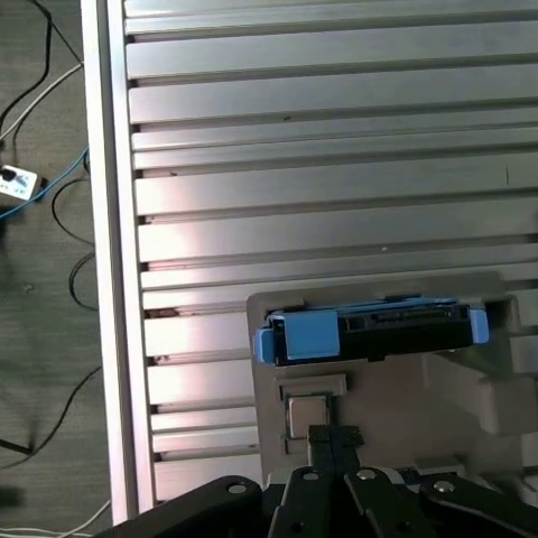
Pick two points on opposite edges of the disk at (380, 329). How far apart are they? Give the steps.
Actual span ≈ 11.4 cm
Edge pixels: (254, 342), (487, 319)
Span in pixels = √((487 - 254)² + (342 - 319)²) = 234 px
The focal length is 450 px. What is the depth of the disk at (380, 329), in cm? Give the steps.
Depth = focal length · actual span / span in pixels = 450 · 11.4 / 234 = 21.9 cm
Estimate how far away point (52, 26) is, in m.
1.24
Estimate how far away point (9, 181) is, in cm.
119.1
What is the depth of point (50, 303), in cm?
120.2
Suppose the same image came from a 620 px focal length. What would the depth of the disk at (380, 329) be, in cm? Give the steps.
Depth = focal length · actual span / span in pixels = 620 · 11.4 / 234 = 30.2 cm
